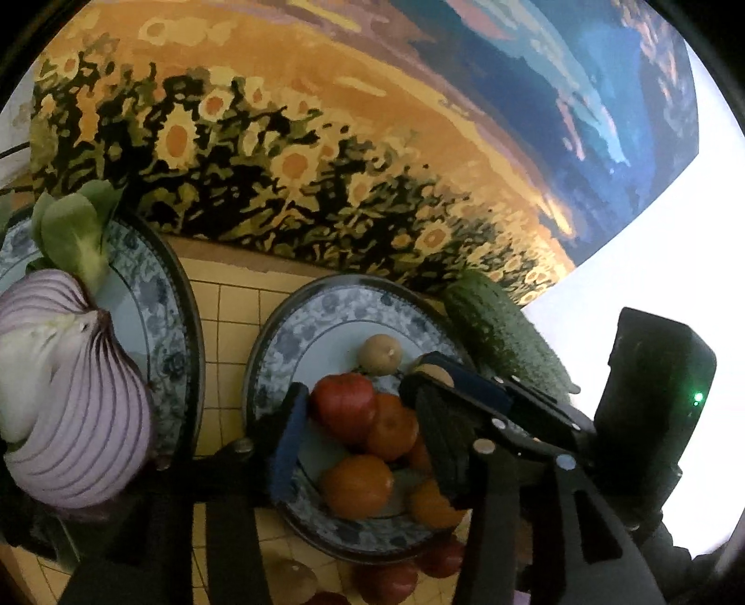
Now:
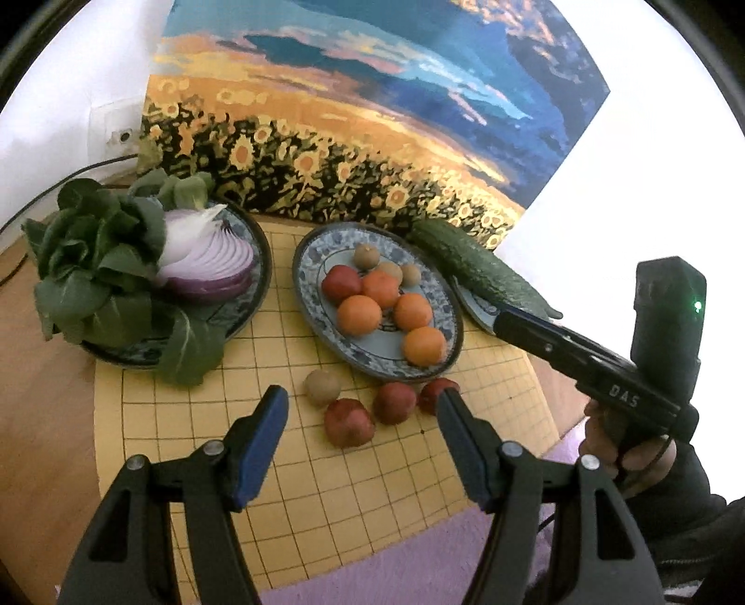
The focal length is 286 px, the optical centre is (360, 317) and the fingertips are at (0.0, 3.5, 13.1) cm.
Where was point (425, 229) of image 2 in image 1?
[465, 296]
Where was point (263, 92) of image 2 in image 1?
[226, 21]
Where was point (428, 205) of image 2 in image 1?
[472, 253]
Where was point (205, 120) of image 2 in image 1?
[116, 78]
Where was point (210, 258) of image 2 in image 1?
[65, 447]
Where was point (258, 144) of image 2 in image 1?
[206, 124]
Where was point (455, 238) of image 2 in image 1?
[495, 303]
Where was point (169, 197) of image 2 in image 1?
[37, 233]
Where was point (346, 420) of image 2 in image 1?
out of view
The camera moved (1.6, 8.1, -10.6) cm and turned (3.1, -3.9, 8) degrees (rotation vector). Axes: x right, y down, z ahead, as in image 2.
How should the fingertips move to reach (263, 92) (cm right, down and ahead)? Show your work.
Match in image 1: (226, 21)
Lens distortion: too large to triangulate
Depth ≈ 16.9 cm
Right of the camera ≈ -7.9 cm
Down from the camera ≈ -18.4 cm
From the fingertips = (right, down, depth) - fingertips = (-7.9, -18.4, 16.9) - (0.0, 3.5, 13.1) = (-7.9, -21.9, 3.8) cm
Would the fingertips close on that exact spot? no
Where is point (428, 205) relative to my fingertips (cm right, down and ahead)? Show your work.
Match in image 1: (472, 253)
Lens distortion: small
With the camera's turn undone = (472, 253) rotated by (-3.1, 3.9, -8) degrees = (484, 251)
Disparity in x = 484 - 428 = 56 px
Pixels from centre = 484 - 360 = 124 px
Depth = (focal length · move right - pixels from centre · move ahead) / disparity = (286 · 1.6 - 124 · (-10.6)) / 56 = (457.6 - (-1314.4)) / 56 = 1772 / 56 = 31.6 cm
Right of the camera ≈ 8.2 cm
Down from the camera ≈ -13.3 cm
From the fingertips = (right, down, depth) - fingertips = (8.2, -13.3, 31.6) - (0.0, 3.5, 13.1) = (8.2, -16.8, 18.5) cm
Would the fingertips close on that exact spot? no
